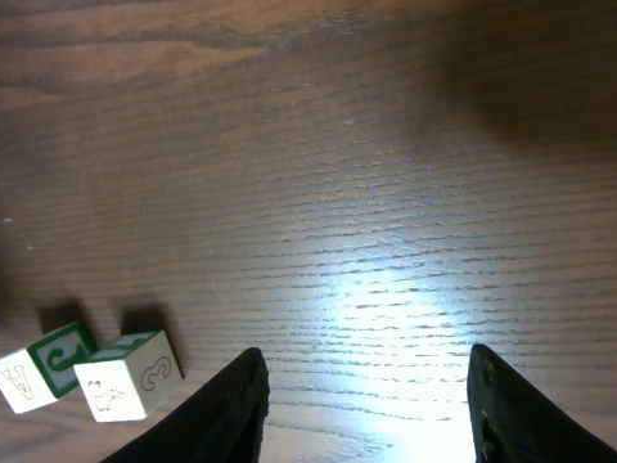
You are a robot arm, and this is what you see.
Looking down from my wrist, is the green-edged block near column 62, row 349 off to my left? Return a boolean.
true
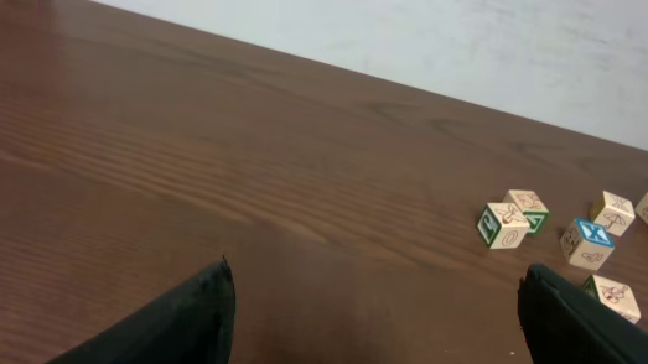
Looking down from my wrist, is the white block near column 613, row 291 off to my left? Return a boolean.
false
